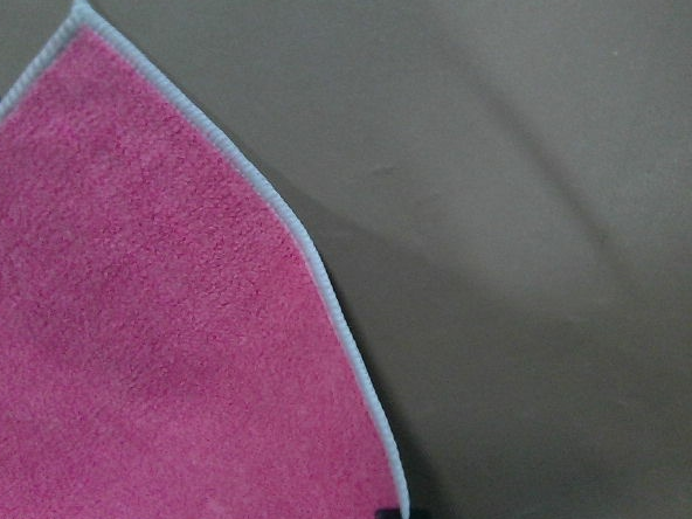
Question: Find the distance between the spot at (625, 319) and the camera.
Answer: 20.9 centimeters

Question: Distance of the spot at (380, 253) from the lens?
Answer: 21.3 centimeters

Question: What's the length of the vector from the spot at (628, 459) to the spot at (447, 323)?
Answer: 9.5 centimeters

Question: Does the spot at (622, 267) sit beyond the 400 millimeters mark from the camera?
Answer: Nope

